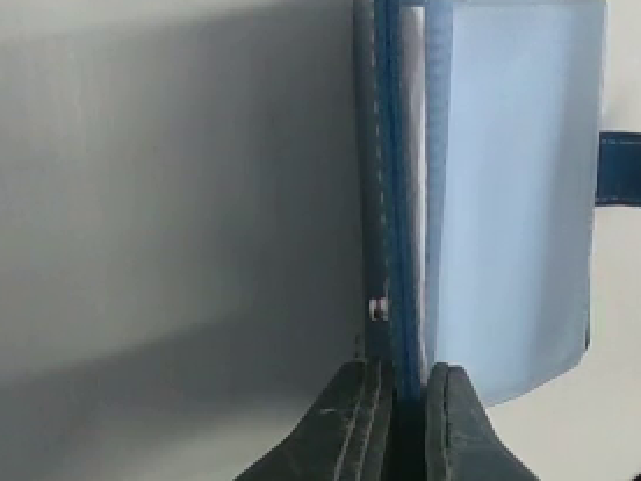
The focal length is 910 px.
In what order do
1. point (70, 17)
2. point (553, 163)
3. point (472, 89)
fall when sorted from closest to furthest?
point (70, 17)
point (472, 89)
point (553, 163)

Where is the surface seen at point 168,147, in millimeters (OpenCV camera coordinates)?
(-27, -17, 172)

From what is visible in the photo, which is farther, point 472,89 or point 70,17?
point 472,89

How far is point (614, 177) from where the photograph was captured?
0.237 metres

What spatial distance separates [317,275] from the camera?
0.655 feet

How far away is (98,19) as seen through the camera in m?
0.160

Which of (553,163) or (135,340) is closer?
(135,340)

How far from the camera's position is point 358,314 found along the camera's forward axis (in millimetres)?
210

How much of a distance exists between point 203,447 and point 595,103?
12.2cm

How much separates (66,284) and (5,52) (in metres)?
0.040

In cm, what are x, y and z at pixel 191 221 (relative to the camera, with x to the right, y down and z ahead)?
(-2.4, -0.3, 17.8)

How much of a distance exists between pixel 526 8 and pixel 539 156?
34 millimetres

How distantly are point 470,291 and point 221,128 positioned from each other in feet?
0.217

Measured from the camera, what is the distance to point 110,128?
16.5 centimetres

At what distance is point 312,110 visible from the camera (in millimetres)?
191

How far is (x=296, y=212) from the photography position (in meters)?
0.193

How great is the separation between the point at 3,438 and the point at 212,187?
0.058 m

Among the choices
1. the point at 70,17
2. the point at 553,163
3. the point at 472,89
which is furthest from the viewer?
the point at 553,163

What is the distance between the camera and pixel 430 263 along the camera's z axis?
0.189 metres

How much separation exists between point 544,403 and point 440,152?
11.2 centimetres

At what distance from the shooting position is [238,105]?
0.180 meters

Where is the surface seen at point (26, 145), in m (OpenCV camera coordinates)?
(-0.047, -0.015, 0.156)
